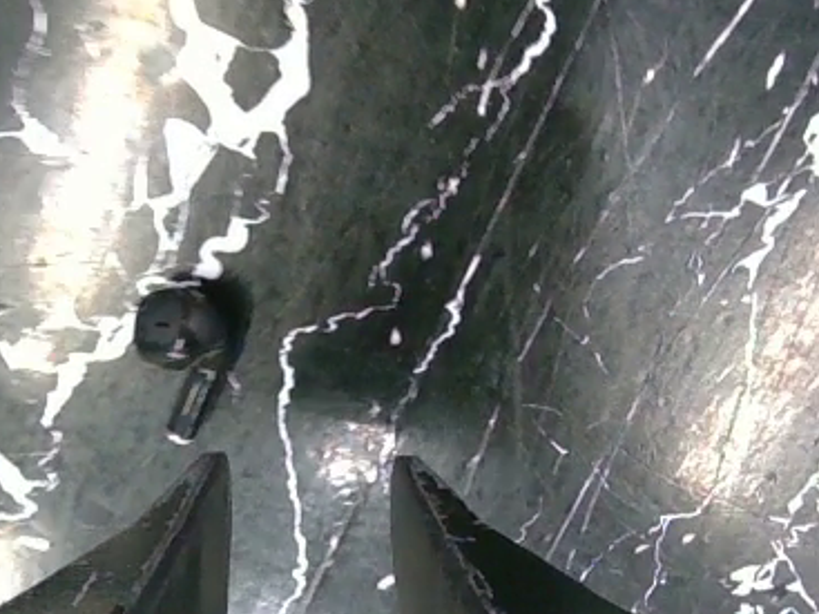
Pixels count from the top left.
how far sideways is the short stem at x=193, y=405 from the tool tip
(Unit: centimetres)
2.2 cm left
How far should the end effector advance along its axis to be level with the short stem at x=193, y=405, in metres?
0.022 m
